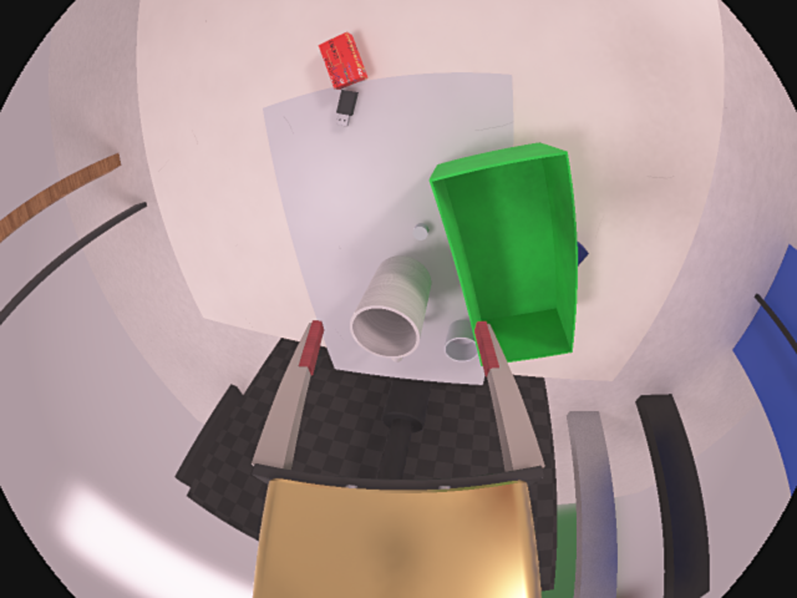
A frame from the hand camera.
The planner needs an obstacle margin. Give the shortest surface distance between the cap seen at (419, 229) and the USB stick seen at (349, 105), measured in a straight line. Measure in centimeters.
12.8 cm
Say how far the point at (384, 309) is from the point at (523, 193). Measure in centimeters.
20.7 cm
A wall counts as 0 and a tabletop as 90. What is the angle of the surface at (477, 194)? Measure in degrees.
90°
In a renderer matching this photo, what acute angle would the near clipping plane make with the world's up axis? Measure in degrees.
51°
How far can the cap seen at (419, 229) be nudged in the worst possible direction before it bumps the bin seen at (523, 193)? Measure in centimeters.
3.0 cm
